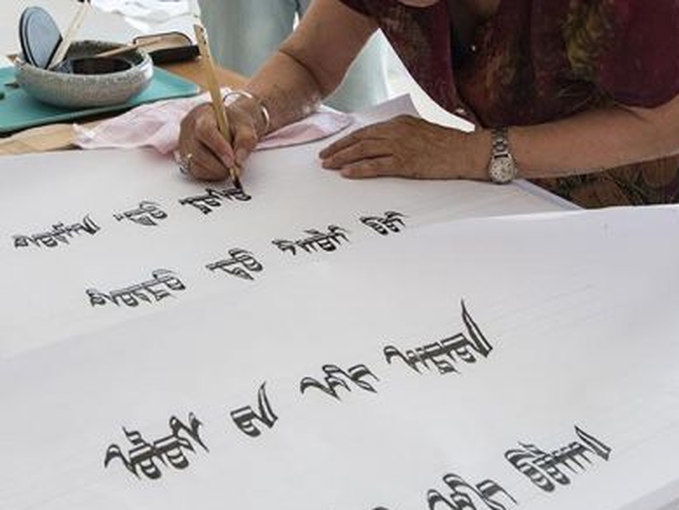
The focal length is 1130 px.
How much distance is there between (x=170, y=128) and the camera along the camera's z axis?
1.21 m

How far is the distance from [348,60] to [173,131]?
299 millimetres

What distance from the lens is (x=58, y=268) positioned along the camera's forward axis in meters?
0.94

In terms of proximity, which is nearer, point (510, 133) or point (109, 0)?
point (510, 133)

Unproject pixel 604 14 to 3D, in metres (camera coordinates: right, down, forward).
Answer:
(0.25, -0.22, 1.07)

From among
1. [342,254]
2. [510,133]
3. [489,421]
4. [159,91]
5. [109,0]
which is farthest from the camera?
[109,0]

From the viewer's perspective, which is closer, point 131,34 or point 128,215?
point 128,215

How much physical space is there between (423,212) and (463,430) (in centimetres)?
38

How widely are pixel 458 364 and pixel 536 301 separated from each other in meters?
0.11

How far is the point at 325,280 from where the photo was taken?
869 mm

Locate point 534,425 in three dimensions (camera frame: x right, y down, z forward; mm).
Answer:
(125, 109, 746)

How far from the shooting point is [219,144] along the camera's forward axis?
1114 millimetres

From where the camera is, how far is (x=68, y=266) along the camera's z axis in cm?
94

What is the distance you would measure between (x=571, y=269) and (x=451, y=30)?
45 centimetres

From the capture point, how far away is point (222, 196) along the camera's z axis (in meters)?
1.10

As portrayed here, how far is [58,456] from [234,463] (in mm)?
108

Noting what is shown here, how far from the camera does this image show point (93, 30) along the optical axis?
1641mm

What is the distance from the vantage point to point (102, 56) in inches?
54.6

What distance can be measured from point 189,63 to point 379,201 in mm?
569

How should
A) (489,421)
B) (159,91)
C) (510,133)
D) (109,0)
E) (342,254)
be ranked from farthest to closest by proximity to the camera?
(109,0) > (159,91) > (510,133) > (342,254) > (489,421)

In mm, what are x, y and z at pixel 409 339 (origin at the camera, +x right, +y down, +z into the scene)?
(49, 60, 817)

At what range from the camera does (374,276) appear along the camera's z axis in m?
0.89

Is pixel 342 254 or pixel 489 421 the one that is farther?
pixel 342 254
